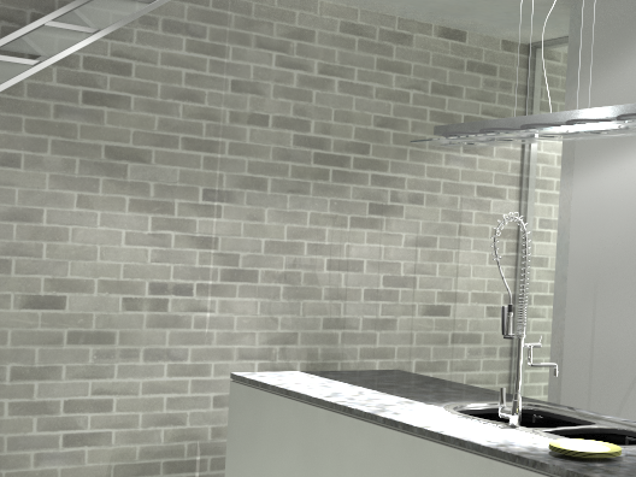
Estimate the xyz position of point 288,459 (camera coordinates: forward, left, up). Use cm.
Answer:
(430, 12, -89)

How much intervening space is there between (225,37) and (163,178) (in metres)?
0.86

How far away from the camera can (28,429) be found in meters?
5.49

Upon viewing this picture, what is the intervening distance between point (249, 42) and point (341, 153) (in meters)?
0.84

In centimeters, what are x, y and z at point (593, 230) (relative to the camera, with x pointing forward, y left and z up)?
(551, -145, 4)

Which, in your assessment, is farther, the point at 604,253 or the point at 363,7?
the point at 363,7

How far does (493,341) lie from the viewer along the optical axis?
6947 millimetres

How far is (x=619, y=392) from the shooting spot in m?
5.28

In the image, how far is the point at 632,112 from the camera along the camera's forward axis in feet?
11.9

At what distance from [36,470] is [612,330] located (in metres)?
2.99

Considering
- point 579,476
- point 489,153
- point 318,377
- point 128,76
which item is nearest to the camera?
point 579,476

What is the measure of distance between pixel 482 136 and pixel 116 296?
7.71ft

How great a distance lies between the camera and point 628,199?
5.31m

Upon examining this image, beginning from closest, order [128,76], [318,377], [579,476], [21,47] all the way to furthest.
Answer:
1. [579,476]
2. [318,377]
3. [21,47]
4. [128,76]

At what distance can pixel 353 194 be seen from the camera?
21.0ft

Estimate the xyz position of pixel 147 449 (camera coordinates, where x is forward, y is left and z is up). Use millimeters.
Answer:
(5800, 902, -1128)

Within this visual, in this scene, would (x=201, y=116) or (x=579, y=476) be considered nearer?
(x=579, y=476)

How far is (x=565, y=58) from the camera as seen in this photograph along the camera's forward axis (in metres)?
6.73

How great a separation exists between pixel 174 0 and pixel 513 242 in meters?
2.70

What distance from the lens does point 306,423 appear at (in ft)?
13.8

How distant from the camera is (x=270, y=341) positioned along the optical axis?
614 cm

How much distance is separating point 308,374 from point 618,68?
7.39 feet

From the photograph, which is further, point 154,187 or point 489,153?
point 489,153
